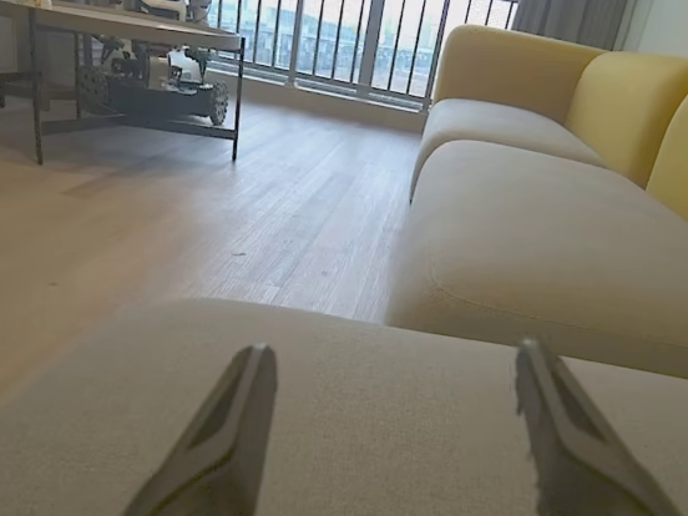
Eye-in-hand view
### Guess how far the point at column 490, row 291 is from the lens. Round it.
about 28 inches

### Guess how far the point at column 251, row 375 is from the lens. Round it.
about 4 inches

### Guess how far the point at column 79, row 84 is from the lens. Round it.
about 106 inches

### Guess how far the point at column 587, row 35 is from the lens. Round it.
about 138 inches

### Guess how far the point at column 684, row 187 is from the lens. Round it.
about 55 inches

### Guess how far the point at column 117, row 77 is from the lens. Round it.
about 114 inches

